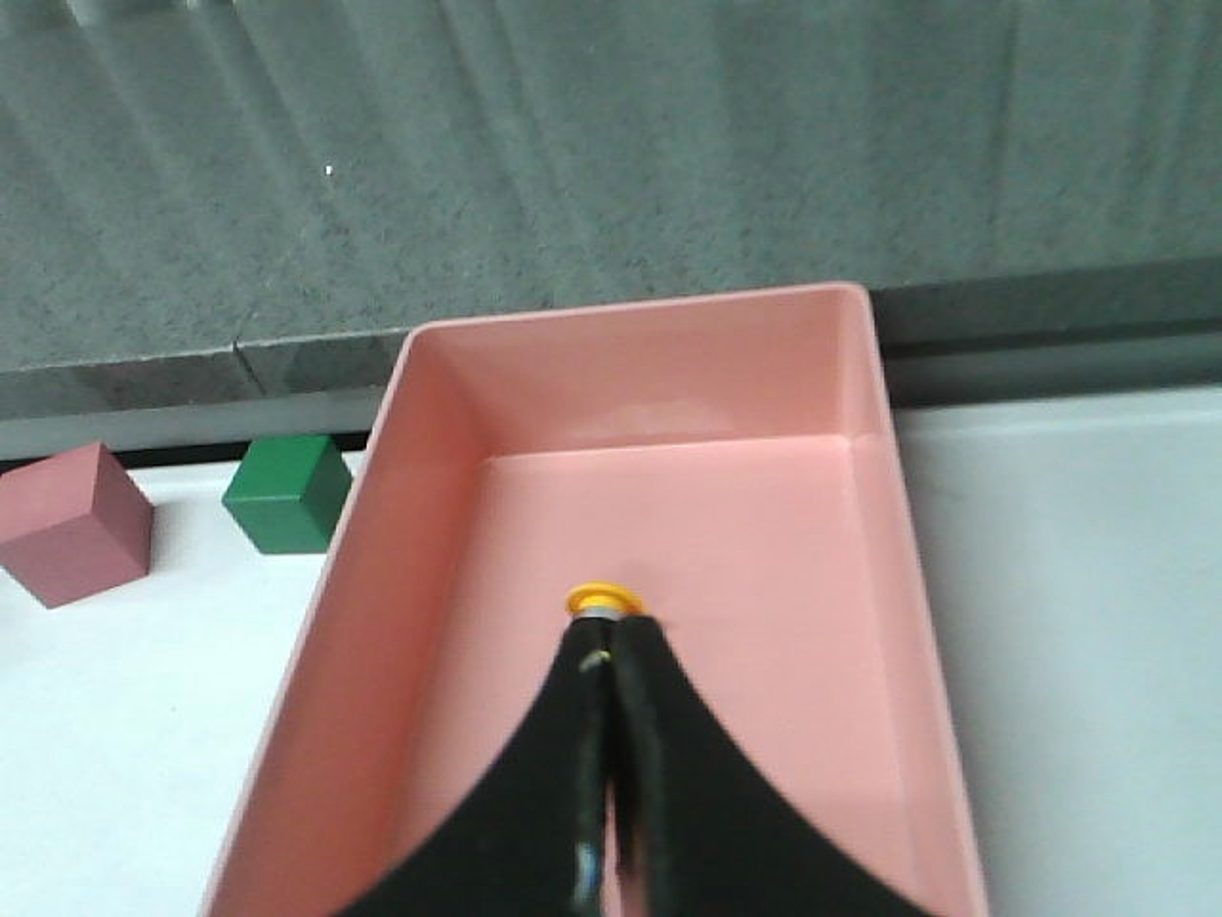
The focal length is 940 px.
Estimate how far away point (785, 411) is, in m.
0.52
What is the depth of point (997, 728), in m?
0.40
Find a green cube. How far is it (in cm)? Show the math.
Pixel: (291, 486)
Edges: (286, 438), (286, 553)
Size in the image = 553 - 438 = 115 px
Real size ≈ 6.5 cm
Depth = focal length · real size / size in the image = 940 · 6.5 / 115 = 53.1 cm
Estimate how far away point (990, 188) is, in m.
0.51
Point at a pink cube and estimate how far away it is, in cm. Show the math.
Pixel: (73, 514)
Edges: (50, 459), (95, 591)
Size in the image = √((95 - 50)² + (591 - 459)²) = 139 px
Real size ≈ 8.0 cm
Depth = focal length · real size / size in the image = 940 · 8.0 / 139 = 54.1 cm
